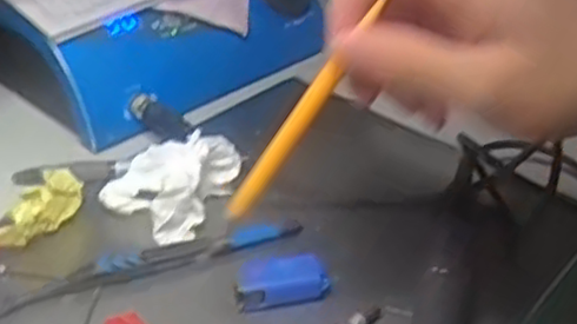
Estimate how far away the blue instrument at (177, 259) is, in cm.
41.1
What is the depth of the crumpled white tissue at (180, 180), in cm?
44.4
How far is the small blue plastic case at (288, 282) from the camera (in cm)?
39.6
